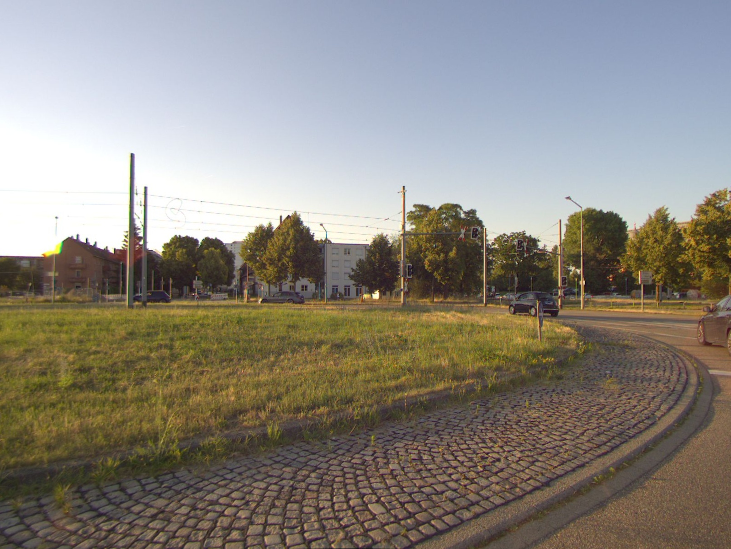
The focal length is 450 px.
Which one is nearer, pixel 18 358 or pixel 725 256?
pixel 18 358

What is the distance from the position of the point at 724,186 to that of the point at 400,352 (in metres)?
39.0

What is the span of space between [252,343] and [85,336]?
3.63m

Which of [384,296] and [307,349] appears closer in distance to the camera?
[307,349]

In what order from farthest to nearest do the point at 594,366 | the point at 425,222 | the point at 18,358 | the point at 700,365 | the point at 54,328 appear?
the point at 425,222, the point at 54,328, the point at 700,365, the point at 594,366, the point at 18,358

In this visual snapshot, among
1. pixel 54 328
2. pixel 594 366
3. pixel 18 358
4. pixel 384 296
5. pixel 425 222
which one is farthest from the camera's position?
pixel 384 296

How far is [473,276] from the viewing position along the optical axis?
70.6m

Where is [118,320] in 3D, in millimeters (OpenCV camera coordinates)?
(-7119, 1253, 12708)

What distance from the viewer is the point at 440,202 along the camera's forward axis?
63649 millimetres

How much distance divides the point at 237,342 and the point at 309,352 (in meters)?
1.66

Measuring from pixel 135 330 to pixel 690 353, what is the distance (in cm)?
1293

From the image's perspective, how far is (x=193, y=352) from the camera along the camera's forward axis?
769cm

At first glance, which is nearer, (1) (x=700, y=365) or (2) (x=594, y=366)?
(2) (x=594, y=366)

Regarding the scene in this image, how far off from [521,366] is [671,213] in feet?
163

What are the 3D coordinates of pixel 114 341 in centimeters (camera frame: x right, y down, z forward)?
(-502, 127, 879)

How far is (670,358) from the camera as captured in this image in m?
9.34

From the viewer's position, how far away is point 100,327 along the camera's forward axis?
35.8 feet

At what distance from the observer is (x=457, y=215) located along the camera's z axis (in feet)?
203

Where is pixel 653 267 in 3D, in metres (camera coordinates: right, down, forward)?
(29.25, -0.65, 46.95)

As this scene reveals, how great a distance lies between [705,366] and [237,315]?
40.7 ft

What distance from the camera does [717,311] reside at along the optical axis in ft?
37.5

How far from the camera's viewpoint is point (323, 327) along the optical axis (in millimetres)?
12103

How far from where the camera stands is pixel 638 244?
1949 inches
